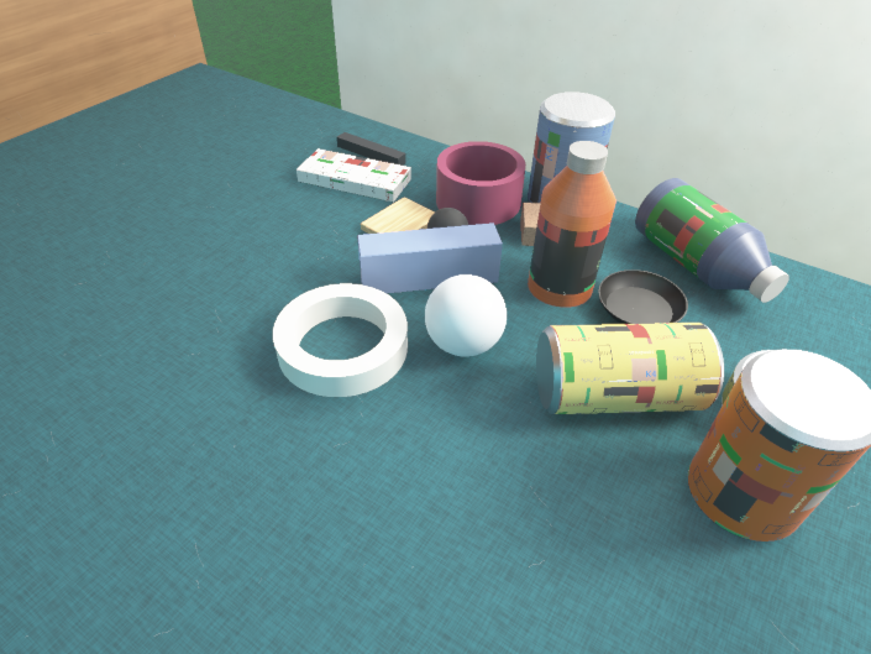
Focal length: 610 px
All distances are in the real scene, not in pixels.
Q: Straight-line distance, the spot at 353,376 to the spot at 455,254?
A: around 156 millimetres
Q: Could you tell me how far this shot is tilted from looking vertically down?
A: around 46 deg
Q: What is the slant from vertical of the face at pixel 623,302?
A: around 90 deg
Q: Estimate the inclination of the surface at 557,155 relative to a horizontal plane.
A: around 90 deg
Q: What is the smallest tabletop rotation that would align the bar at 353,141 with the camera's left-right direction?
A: around 33 deg
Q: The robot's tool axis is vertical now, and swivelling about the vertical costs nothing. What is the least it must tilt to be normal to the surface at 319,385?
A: around 90 deg
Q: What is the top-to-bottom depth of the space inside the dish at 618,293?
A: around 13 millimetres
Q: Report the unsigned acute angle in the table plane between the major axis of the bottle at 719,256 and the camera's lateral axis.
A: around 62 deg
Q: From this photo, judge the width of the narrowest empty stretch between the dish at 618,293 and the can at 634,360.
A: around 30 millimetres
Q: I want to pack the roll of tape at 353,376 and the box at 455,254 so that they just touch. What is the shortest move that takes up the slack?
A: around 12 millimetres
